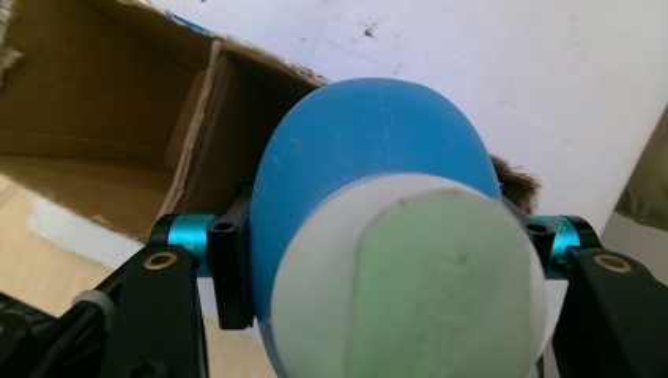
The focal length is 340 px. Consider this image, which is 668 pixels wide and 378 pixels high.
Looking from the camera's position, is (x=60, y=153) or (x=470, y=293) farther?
(x=60, y=153)

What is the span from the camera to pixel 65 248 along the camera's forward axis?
13.58 inches

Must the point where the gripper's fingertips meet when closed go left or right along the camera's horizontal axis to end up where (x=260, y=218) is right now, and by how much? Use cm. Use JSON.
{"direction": "left", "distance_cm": 2.9}

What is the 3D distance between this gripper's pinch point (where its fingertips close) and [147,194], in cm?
16.8

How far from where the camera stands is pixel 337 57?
304 millimetres

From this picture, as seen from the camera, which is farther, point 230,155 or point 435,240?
point 230,155

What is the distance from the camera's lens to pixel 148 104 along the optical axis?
0.877ft

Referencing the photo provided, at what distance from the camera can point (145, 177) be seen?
0.824ft

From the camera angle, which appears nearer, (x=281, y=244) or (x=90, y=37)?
(x=281, y=244)

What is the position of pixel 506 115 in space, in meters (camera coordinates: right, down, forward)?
(0.151, -0.063, 0.295)

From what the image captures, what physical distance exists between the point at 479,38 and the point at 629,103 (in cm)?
13.7

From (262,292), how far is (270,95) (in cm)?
17.5

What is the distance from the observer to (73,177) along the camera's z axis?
0.626ft

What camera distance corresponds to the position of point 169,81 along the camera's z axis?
279mm

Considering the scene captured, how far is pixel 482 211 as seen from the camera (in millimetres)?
62

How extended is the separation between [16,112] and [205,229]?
0.539ft

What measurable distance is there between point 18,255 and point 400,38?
1.449 feet

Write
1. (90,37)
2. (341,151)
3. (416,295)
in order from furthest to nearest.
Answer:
(90,37) > (341,151) > (416,295)

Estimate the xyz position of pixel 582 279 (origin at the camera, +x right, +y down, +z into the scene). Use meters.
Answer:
(0.054, 0.020, 0.073)

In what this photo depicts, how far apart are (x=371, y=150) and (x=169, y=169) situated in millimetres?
278

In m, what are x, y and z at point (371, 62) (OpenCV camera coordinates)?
(0.034, -0.111, 0.302)

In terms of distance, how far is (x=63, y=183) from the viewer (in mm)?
179

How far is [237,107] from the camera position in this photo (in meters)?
0.188

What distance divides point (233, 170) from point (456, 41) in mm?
220

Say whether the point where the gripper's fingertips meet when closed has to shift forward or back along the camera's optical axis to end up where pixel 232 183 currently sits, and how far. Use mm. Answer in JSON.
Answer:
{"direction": "forward", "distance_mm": 110}

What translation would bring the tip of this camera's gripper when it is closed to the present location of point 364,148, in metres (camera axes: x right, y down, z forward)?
(-0.003, -0.016, -0.031)

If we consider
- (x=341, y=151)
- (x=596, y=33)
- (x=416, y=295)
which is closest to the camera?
(x=416, y=295)
